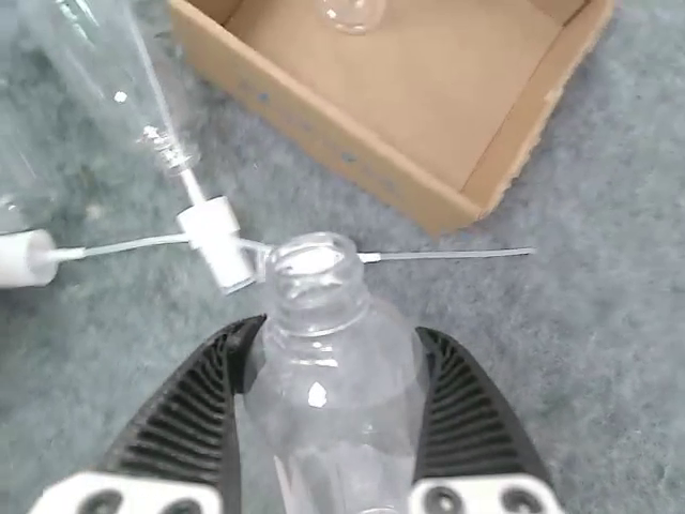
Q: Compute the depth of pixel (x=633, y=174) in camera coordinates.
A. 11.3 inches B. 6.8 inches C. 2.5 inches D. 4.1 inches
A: A.
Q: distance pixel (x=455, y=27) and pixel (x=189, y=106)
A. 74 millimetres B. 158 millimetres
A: B.
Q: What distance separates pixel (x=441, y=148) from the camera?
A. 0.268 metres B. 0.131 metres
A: A.
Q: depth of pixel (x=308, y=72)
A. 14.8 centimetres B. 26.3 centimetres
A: B.
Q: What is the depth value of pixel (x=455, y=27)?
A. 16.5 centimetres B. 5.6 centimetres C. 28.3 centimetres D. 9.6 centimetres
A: C.
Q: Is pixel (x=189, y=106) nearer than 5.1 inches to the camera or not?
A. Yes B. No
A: B.
